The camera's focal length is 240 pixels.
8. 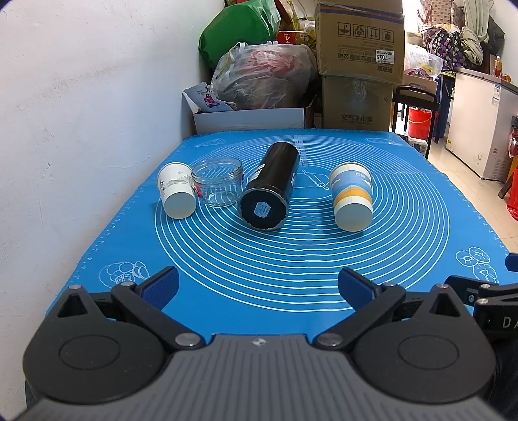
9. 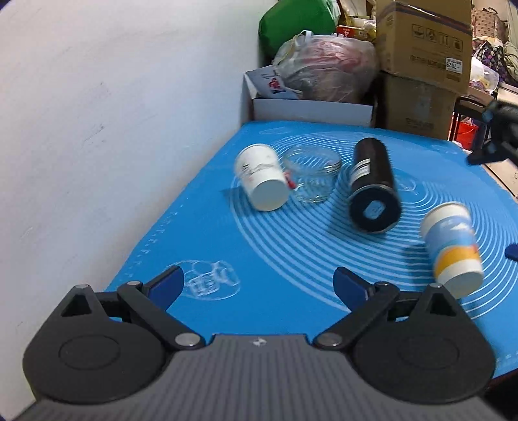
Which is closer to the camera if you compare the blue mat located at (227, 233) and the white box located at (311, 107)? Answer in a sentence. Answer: Looking at the blue mat located at (227, 233) and the white box located at (311, 107), what sits nearer the lens is the blue mat.
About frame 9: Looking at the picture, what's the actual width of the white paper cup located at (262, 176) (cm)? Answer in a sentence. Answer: The real-world width of the white paper cup located at (262, 176) is close to 6 centimeters.
